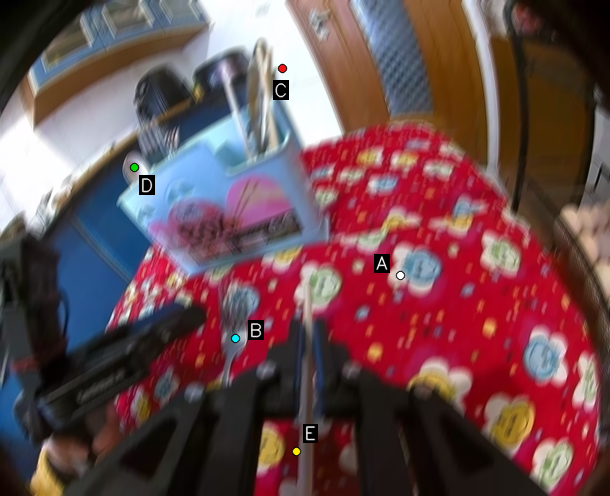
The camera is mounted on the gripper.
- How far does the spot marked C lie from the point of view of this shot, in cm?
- about 98.0 cm
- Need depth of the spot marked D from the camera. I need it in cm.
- about 20.5 cm
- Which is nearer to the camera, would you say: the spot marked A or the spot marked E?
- the spot marked E
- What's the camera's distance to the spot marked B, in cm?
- about 18.1 cm
